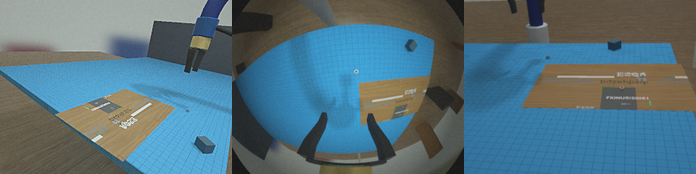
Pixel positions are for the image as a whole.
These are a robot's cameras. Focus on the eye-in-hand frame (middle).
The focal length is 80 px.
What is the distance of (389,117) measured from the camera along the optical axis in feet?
1.239

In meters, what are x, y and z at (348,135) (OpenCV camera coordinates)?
(0.005, 0.318, 0.460)

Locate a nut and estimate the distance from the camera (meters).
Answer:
(356,72), 0.256 meters

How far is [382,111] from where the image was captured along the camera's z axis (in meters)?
0.352

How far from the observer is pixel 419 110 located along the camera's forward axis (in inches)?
49.86

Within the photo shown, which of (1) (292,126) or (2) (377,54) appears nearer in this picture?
(2) (377,54)

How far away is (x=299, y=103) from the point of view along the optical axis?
327mm

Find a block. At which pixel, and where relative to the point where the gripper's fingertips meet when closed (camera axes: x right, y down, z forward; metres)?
(411, 45), offset (0.209, -0.192, 0.040)

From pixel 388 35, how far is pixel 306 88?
35.1 centimetres

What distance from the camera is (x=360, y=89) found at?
0.960ft

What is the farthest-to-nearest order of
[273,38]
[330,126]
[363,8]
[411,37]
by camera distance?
[273,38]
[363,8]
[330,126]
[411,37]

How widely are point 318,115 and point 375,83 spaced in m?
0.295

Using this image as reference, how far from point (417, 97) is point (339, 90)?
1.337ft

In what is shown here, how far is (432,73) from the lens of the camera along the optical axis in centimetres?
85.2

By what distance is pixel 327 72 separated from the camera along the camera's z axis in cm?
26.1

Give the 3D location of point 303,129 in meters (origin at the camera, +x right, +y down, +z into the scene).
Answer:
(-0.304, 0.295, 0.446)

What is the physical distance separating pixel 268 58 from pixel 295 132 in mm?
549

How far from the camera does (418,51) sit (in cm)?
21.2

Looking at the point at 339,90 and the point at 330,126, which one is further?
the point at 330,126
